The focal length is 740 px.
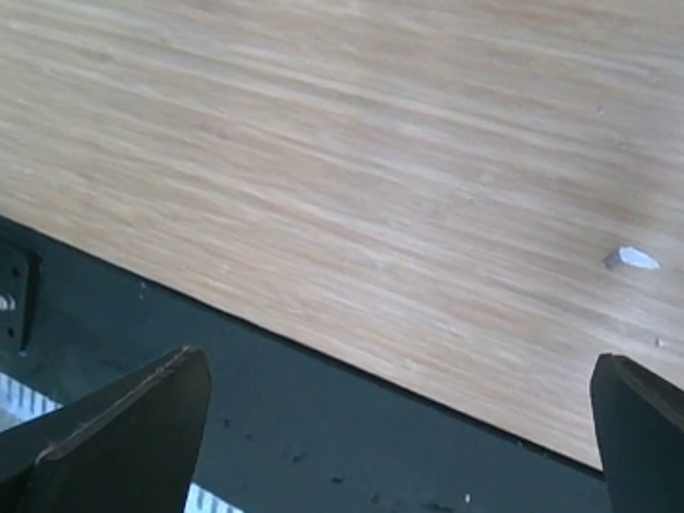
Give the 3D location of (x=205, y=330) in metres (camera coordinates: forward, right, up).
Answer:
(0.415, -0.074, -0.041)

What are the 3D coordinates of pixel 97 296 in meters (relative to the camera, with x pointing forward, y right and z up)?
(0.456, -0.145, -0.024)

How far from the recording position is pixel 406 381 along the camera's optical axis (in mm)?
355

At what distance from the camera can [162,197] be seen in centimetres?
42.1

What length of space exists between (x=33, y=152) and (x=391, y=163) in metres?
0.247

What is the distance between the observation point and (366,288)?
14.18 inches

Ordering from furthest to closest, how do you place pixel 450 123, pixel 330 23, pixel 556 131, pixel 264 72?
pixel 264 72 > pixel 330 23 > pixel 450 123 > pixel 556 131

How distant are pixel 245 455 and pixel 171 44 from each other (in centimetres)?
22.4

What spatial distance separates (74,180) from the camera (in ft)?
1.492

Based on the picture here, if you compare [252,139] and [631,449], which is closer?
[631,449]

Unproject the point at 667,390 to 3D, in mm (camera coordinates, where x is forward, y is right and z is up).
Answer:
(115, 53, -22)

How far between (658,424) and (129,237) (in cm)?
37.4

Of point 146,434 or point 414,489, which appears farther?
point 414,489

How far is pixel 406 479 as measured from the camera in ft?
1.179

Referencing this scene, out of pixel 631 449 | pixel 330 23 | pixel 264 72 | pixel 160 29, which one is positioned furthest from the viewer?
pixel 160 29

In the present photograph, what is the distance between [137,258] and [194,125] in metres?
0.088

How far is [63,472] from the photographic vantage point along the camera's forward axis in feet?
0.302

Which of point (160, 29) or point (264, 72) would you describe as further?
point (160, 29)

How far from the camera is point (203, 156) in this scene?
1.318ft

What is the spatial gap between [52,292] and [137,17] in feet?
0.582

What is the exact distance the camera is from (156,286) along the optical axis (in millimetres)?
433

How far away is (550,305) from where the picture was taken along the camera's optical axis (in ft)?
1.026

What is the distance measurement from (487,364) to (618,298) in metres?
0.067
